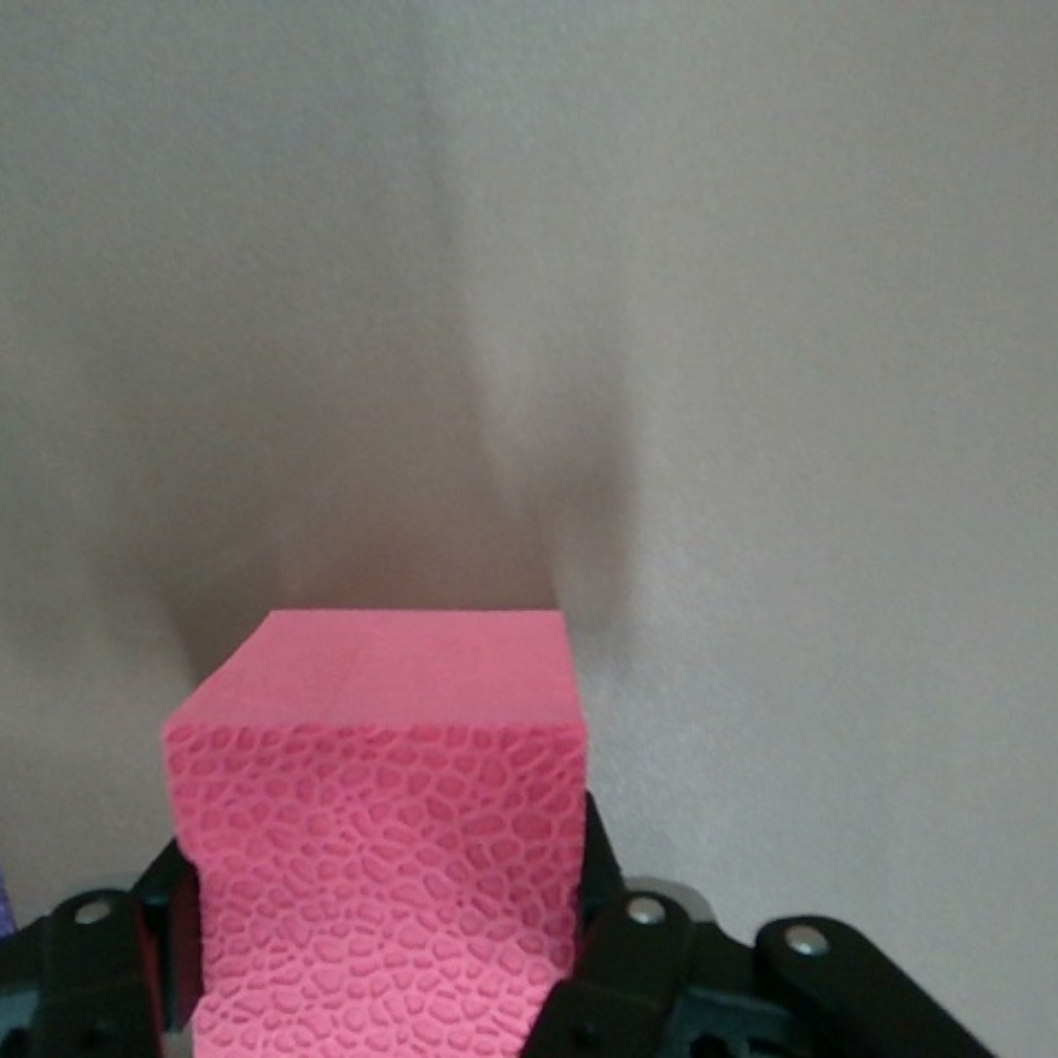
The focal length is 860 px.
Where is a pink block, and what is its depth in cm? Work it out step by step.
Position in the image: (380, 765)
Opposite edges: (179, 834), (583, 834)
Size in pixels = 583 - 179 = 404 px
Physical size: about 6.0 cm
Distance = focal length * physical size / size in pixels = 860 * 6.0 / 404 = 12.8 cm
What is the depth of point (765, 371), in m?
0.17
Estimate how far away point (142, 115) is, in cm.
15.4
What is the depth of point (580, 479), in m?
0.17
